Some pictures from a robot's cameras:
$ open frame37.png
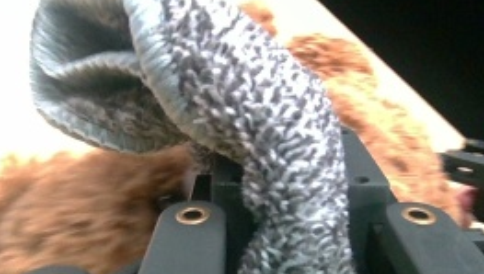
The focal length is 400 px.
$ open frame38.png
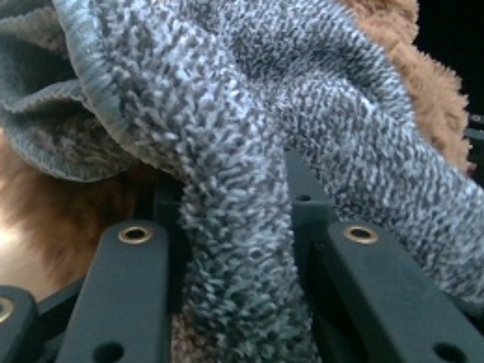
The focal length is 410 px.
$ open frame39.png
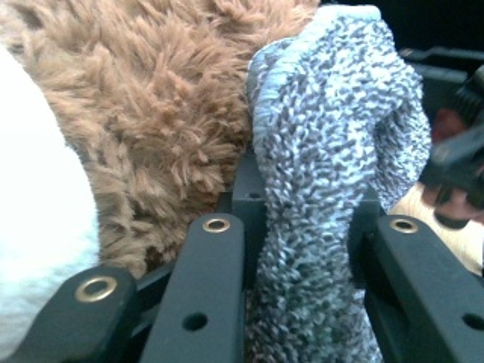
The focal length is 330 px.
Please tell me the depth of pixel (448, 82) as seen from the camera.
17.0 centimeters.
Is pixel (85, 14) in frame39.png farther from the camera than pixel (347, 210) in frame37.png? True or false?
True.
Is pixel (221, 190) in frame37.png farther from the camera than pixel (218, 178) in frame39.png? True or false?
False.
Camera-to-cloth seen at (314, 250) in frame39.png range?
7.6 centimeters.
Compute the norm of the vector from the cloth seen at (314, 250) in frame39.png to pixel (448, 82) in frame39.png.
15.3 centimeters.
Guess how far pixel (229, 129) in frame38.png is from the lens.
8.2 centimeters.
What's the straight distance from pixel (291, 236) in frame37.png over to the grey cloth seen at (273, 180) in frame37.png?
1.2 centimeters.
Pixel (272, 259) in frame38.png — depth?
8.0 centimeters.
